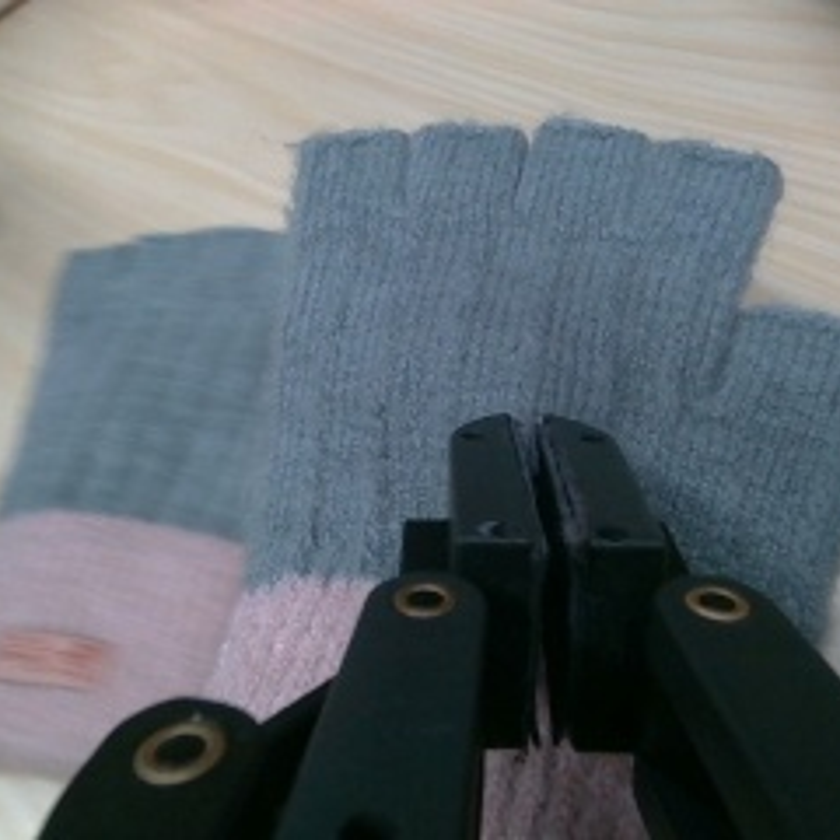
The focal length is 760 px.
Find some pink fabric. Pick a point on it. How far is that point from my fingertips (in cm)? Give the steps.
Where the fingertips would meet: pixel (509, 478), depth ≈ 11.2 cm
Pink fabric: pixel (78, 638), depth ≈ 17.1 cm
Ahead = object depth − fingertip depth = 17.1 − 11.2 = 5.9 cm
Right of the fingertips ≈ -9.2 cm
Down from the fingertips ≈ 4.1 cm
Distance = √(ahead² + right² + down²) = √(5.9² + (-9.2)² + 4.1²) = 11.7 cm
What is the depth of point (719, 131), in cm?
23.0
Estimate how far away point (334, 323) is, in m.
0.143
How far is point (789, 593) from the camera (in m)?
0.111
